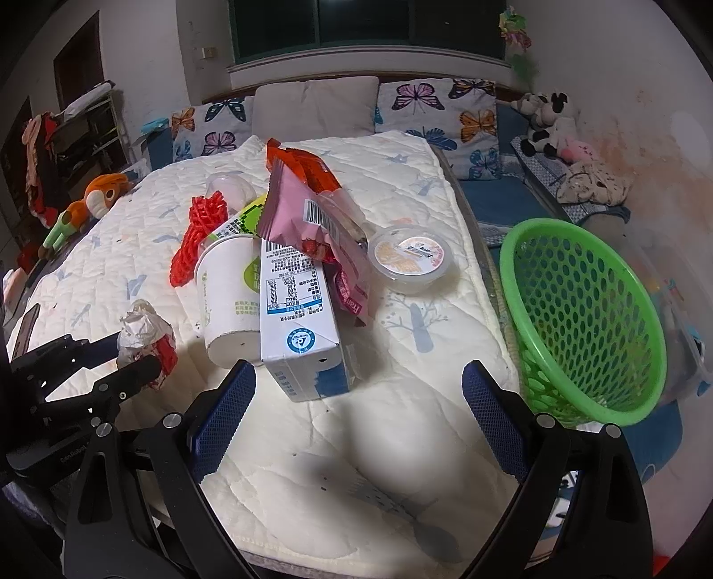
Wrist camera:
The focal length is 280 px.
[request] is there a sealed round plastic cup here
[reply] yes
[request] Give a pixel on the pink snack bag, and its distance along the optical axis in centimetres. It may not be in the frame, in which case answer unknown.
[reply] (307, 218), 15 cm
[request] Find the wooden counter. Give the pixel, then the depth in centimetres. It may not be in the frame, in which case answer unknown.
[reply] unknown
